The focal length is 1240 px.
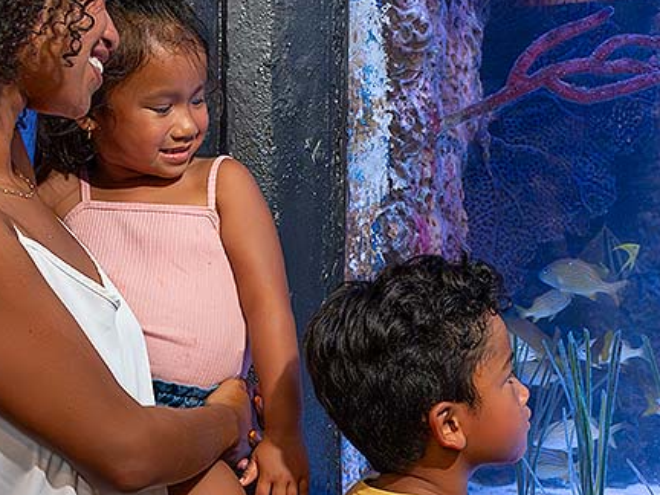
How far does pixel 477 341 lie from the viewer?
1536 mm

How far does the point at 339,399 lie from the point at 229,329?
1.35 feet

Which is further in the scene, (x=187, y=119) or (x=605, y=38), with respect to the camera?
(x=605, y=38)

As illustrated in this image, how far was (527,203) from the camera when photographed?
245 cm

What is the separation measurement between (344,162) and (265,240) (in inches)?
17.4

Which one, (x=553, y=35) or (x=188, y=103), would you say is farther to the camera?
(x=553, y=35)

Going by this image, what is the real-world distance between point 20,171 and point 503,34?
104 centimetres

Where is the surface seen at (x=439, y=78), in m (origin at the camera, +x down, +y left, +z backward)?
(-0.34, -0.22, -2.49)

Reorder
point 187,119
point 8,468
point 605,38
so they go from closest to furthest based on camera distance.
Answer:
1. point 8,468
2. point 187,119
3. point 605,38

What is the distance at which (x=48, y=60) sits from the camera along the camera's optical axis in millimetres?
1597

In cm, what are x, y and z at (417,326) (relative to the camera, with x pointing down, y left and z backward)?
(10, -11, -153)

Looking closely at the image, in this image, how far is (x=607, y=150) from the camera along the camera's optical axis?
7.59ft

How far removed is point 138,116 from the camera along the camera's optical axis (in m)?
1.92

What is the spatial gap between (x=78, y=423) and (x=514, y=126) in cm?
125

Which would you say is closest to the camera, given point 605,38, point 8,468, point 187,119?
point 8,468

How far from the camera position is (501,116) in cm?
246

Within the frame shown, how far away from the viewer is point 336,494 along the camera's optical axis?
2377mm

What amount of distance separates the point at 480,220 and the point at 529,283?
0.17 m

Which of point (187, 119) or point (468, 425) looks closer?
point (468, 425)

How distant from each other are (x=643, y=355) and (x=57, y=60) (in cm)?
122

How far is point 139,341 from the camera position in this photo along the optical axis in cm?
168

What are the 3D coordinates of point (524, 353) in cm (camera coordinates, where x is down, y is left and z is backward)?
(21, -39, -244)

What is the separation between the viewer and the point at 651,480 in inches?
89.0
